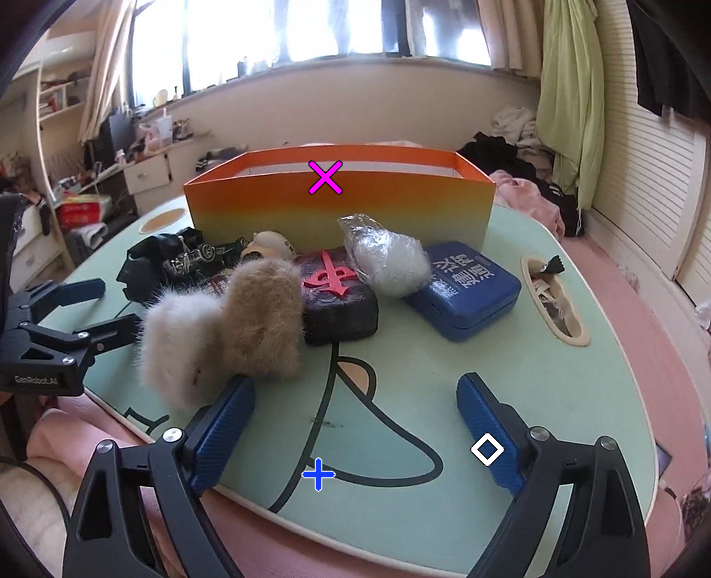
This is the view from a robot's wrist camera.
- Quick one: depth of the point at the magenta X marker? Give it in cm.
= 16.6
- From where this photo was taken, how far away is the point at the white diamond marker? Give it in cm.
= 7.5
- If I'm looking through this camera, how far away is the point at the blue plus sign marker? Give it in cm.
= 9.2
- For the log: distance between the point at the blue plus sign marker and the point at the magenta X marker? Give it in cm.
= 16.6
